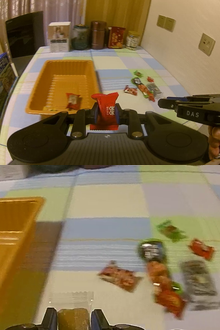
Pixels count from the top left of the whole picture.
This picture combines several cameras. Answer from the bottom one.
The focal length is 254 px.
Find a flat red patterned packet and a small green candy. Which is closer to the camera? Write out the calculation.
Flat red patterned packet: at (119, 275), depth ≈ 36.3 cm
Small green candy: at (170, 229), depth ≈ 42.0 cm
Comparison: 36.3 < 42.0
Answer: flat red patterned packet
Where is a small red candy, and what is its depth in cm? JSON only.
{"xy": [202, 248], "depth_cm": 36.9}
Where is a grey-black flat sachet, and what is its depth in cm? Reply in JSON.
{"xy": [199, 279], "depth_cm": 31.7}
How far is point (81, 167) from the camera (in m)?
0.703
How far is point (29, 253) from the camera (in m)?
0.449
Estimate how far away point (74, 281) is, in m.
0.384
